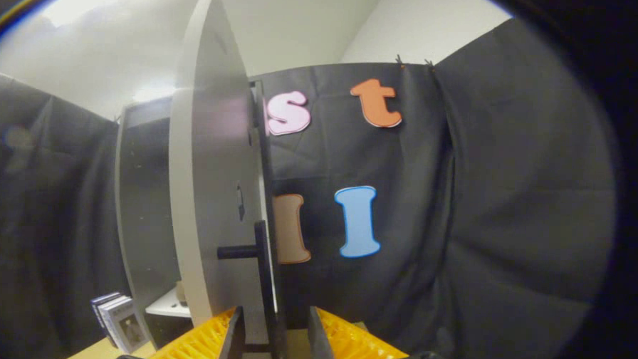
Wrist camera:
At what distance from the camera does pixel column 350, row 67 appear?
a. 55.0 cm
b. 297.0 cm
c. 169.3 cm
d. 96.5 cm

d

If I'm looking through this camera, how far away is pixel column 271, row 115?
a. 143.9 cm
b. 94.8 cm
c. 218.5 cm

b

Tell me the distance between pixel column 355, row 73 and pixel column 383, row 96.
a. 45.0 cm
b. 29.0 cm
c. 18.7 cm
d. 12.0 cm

c

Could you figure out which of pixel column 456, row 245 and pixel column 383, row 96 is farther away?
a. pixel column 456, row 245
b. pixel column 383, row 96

b

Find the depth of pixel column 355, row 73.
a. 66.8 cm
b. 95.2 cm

b

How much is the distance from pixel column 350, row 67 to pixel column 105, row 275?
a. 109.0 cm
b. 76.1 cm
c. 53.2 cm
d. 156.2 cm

d

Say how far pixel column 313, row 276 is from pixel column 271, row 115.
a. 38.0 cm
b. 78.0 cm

b

